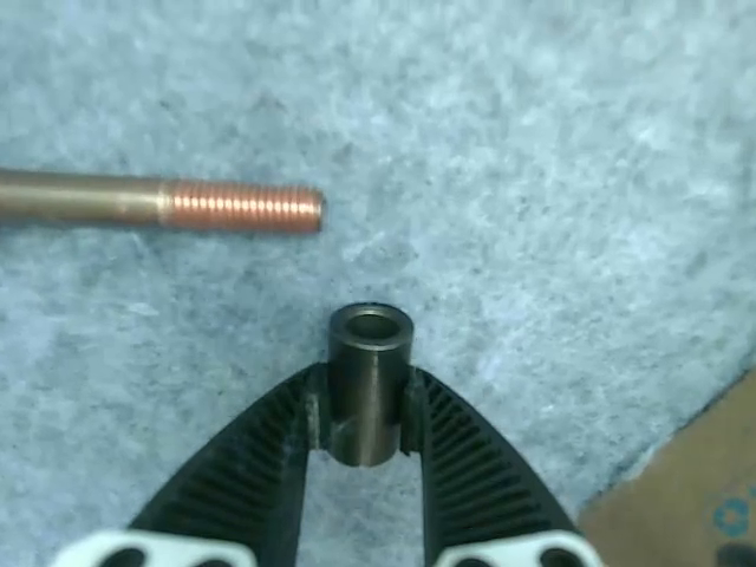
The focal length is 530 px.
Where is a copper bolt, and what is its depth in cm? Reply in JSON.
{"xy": [227, 206], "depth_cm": 10.0}
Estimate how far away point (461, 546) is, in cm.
7.7
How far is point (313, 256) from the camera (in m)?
0.113
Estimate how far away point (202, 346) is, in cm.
12.5
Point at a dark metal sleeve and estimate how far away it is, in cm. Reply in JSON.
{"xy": [363, 347], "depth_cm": 10.4}
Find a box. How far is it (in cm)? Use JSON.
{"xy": [686, 514], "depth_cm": 11.9}
